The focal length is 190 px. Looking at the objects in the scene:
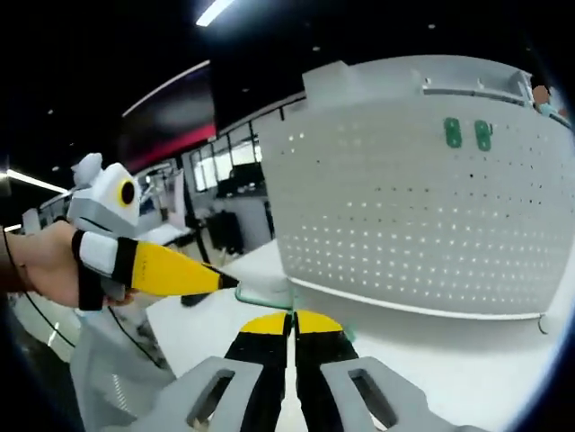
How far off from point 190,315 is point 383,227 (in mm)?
454

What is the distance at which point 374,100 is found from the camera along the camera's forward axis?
0.224m

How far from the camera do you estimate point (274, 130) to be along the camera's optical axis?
35.7 cm

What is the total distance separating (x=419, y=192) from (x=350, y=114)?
159mm

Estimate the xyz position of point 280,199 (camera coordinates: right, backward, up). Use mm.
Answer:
(-22, -409, 50)

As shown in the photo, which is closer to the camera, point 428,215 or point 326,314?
point 428,215

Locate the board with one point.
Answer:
(467, 133)

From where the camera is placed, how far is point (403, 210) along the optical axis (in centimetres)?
25.7

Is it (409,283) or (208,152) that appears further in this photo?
(208,152)

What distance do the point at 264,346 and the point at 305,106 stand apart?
4.006 m

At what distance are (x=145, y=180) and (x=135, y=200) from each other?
5.513 metres

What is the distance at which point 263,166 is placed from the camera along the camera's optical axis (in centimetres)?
40.8

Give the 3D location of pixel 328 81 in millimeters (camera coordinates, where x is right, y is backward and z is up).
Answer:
(567, -2272, 2143)

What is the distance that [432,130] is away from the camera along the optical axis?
18.8cm

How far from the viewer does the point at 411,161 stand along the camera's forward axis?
0.740ft

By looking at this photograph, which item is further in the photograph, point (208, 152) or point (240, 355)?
point (208, 152)

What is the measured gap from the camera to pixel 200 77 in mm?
492

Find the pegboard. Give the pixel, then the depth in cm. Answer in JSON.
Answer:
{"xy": [422, 216], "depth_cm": 24.0}

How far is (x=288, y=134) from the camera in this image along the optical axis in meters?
0.339
